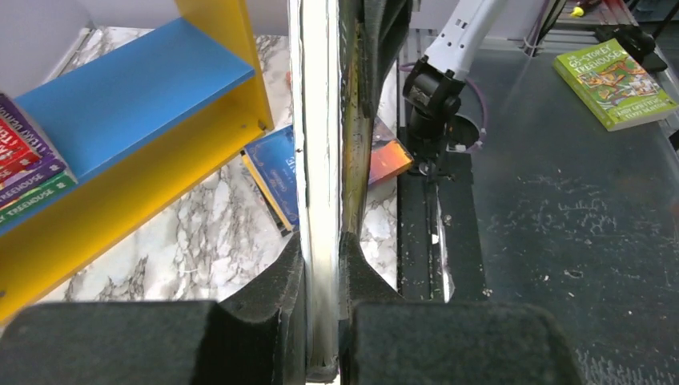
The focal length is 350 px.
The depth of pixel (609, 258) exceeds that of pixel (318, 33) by 0.425 m.
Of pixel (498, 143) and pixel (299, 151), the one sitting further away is pixel (498, 143).
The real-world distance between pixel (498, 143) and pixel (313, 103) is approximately 0.616 m.
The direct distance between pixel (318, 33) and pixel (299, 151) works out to 0.034 m.
